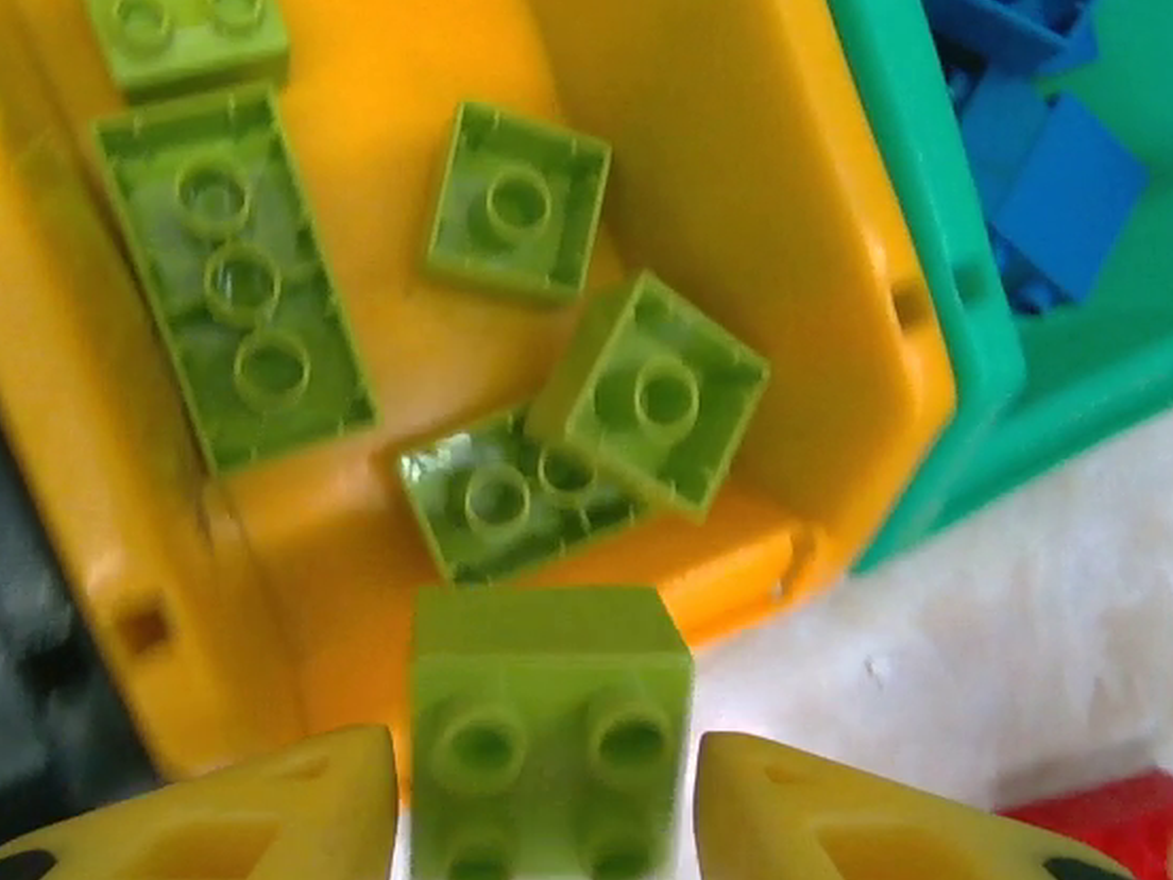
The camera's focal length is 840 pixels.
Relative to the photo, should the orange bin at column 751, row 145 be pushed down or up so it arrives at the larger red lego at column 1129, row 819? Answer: down
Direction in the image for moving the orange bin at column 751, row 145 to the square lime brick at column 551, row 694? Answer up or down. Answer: down
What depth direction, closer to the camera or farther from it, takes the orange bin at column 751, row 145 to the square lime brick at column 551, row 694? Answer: closer
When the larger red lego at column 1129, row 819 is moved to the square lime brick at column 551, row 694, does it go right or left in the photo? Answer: left
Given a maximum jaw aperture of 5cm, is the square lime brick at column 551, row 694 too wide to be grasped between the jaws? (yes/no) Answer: no
